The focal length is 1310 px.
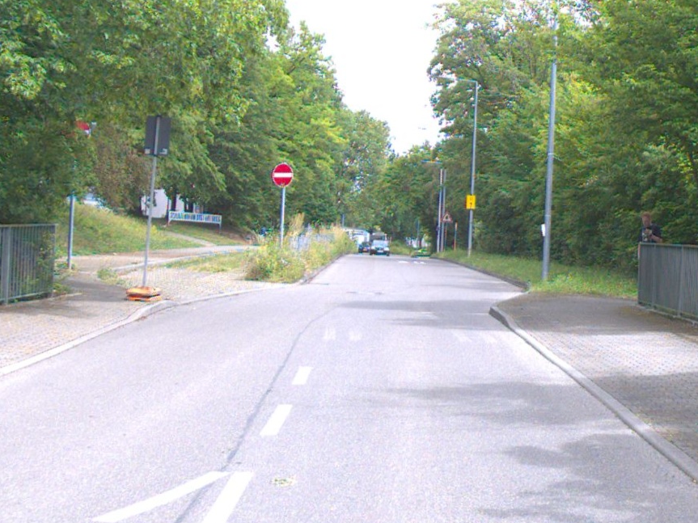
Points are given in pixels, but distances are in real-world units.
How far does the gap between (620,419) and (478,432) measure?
4.81 ft

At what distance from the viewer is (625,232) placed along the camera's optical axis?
111ft

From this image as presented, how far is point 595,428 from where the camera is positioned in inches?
393

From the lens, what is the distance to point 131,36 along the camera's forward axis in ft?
57.2

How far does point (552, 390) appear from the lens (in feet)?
40.0

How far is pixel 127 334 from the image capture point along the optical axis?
1752 cm

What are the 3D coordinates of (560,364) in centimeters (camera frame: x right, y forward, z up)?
(237, 1460, -110)

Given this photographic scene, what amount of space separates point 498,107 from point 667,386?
51.1 metres

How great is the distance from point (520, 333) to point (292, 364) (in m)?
5.14

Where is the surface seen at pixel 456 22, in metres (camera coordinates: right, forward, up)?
(5.30, 63.80, 11.25)

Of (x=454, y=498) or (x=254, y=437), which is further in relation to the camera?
(x=254, y=437)

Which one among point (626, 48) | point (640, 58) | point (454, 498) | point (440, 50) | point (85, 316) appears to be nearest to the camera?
point (454, 498)

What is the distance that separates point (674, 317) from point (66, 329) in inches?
368

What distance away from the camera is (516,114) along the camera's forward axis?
2402 inches

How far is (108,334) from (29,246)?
3383 millimetres

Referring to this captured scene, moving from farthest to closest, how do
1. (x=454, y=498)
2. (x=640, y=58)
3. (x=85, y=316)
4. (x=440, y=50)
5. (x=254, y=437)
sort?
1. (x=440, y=50)
2. (x=640, y=58)
3. (x=85, y=316)
4. (x=254, y=437)
5. (x=454, y=498)

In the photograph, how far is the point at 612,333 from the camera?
18.1 m

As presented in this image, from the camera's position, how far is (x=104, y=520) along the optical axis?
22.6 feet

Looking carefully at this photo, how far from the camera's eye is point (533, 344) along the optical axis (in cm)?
1698

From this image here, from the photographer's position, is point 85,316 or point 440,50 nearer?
point 85,316

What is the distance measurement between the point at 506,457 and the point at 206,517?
2.52 m

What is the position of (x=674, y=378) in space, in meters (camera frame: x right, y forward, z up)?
(3.25, 12.91, -1.12)
